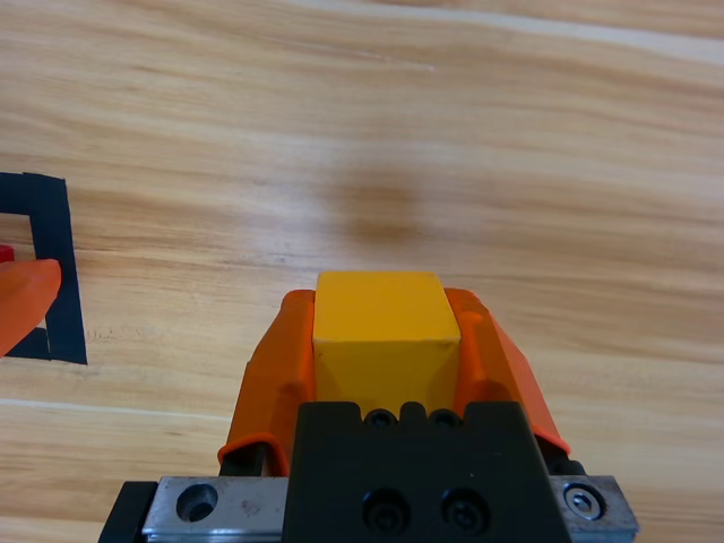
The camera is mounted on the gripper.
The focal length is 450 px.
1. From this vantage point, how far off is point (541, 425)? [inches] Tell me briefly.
It's roughly 4 in from the lens.
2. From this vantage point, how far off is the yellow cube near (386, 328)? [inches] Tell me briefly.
It's roughly 5 in from the lens.
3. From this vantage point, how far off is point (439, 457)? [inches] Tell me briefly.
It's roughly 3 in from the lens.
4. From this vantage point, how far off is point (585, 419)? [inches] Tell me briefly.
It's roughly 10 in from the lens.
